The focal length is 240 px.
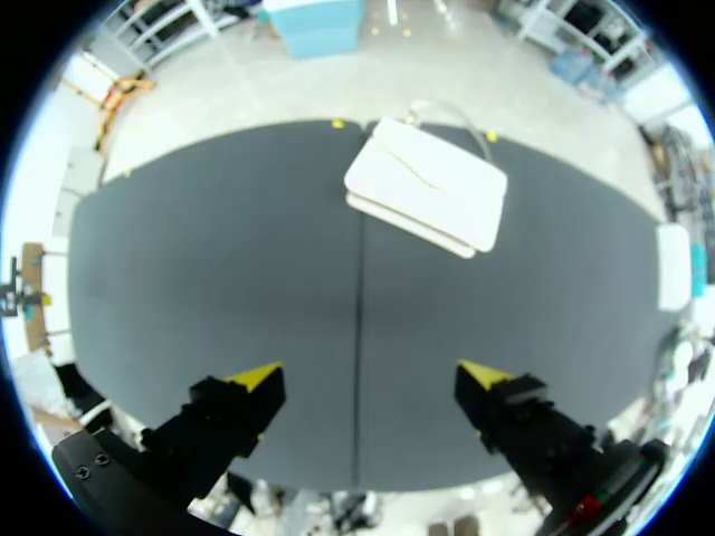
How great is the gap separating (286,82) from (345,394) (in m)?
0.560

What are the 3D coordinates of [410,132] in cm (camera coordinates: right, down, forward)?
(5.6, -19.4, 27.2)

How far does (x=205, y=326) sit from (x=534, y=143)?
2.340 ft

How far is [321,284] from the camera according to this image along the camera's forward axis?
323mm

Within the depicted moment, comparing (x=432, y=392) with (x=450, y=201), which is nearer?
(x=450, y=201)

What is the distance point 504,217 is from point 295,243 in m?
0.323

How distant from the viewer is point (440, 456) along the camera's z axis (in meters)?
0.320

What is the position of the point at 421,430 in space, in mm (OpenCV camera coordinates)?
(86, 247, 321)

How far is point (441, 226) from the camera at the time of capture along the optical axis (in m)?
0.262

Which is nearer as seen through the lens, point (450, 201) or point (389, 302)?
point (450, 201)

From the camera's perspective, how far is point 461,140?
327 millimetres

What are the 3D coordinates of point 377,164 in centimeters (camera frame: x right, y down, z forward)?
(1.0, -13.5, 26.3)

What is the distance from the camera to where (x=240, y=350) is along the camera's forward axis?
32.0cm

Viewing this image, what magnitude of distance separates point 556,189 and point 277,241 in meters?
0.508

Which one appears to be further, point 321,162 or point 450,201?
point 321,162

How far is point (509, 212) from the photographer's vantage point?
1.072ft

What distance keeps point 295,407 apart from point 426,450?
232mm

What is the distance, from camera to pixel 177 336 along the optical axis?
0.319 m

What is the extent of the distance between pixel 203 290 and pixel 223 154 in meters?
0.240

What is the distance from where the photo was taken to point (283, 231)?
323 mm

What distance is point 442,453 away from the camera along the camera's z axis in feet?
1.049
